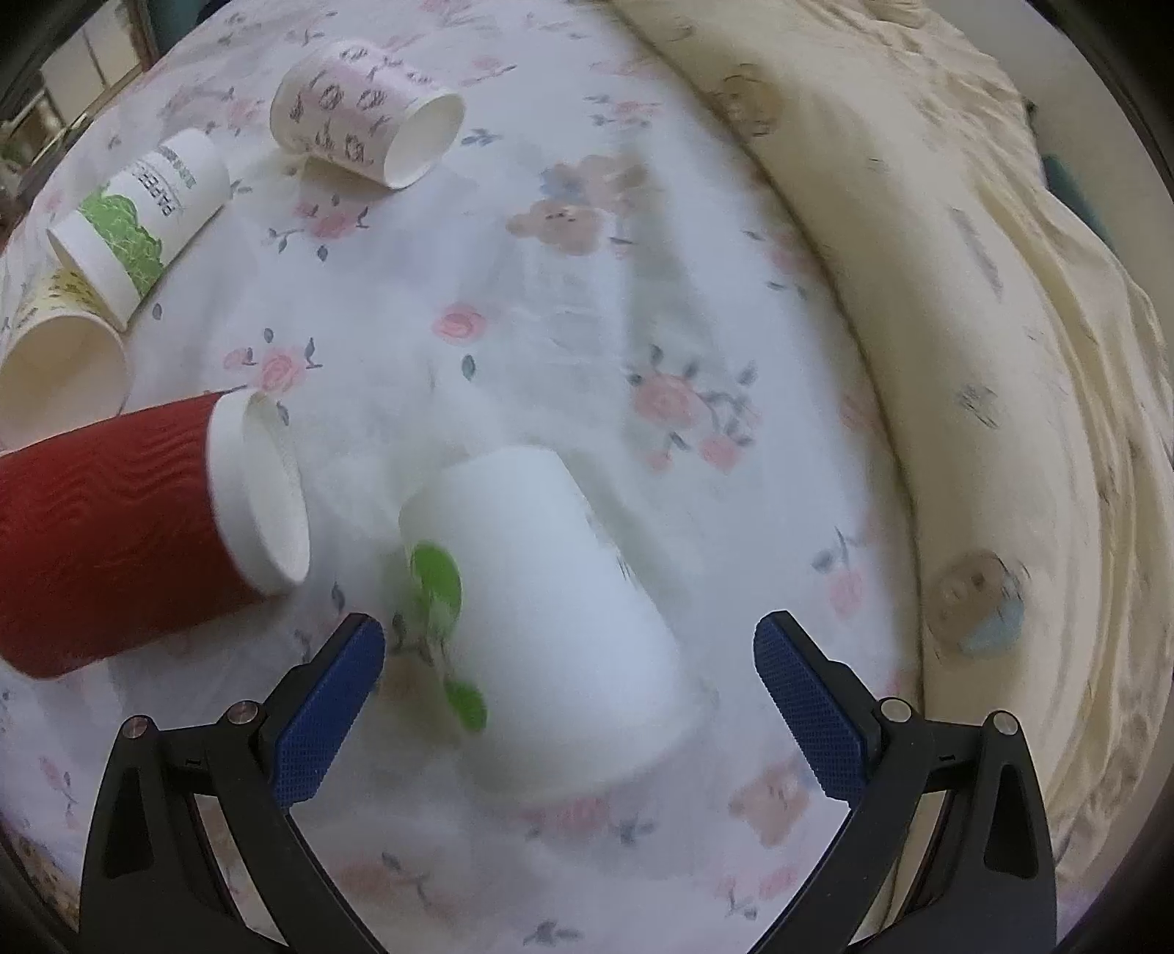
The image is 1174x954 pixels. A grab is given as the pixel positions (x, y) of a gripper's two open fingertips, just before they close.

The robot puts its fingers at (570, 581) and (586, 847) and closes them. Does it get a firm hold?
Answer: No

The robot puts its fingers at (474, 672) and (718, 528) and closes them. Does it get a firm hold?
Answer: No

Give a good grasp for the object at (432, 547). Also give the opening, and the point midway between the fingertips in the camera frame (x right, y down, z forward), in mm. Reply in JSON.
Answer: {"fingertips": [[392, 652], [666, 553]], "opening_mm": 80, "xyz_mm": [-10, 31, 116]}

